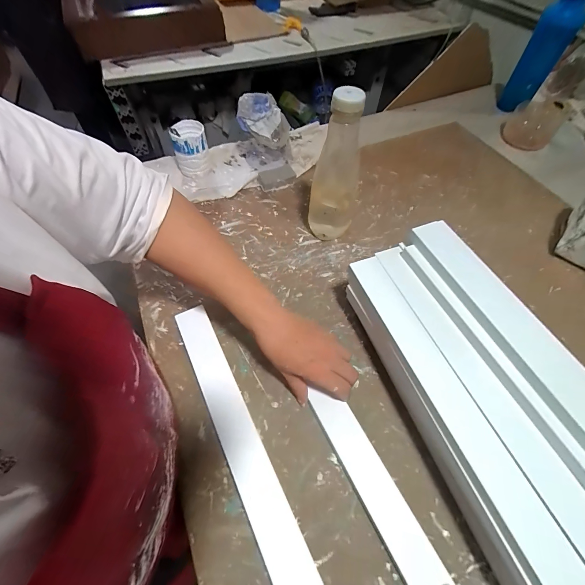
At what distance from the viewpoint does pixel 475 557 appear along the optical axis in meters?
0.304

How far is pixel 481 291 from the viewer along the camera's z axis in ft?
1.189

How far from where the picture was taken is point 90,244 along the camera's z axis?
264 mm

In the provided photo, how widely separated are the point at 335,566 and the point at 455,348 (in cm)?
26.4

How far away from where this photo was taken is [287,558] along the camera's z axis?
27.5 centimetres

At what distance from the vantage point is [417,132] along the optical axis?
2.382 feet

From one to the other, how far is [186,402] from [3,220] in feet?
0.885

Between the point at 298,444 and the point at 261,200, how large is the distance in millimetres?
443

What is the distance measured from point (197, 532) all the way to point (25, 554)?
0.225 metres

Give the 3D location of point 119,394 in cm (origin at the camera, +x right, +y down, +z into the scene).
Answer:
(-12.5, 7.4, 21.2)

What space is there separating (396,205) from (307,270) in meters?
0.243

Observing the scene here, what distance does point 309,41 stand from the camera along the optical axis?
3.855ft

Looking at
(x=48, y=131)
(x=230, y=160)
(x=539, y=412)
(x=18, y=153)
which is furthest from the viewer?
(x=230, y=160)

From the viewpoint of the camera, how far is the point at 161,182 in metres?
0.295

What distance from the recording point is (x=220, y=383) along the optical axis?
35.6 cm

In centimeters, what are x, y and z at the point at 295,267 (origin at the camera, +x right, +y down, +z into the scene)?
(0.5, -4.2, 49.8)

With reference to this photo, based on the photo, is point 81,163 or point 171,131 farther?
point 171,131

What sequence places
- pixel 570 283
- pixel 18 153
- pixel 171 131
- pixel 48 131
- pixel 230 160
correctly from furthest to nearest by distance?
1. pixel 230 160
2. pixel 171 131
3. pixel 570 283
4. pixel 48 131
5. pixel 18 153

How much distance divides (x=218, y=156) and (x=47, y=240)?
524mm

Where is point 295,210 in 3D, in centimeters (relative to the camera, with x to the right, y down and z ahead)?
(0.7, -15.8, 56.6)

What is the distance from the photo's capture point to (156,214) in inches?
11.25

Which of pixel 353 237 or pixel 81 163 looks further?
pixel 353 237

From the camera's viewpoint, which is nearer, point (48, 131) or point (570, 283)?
point (48, 131)
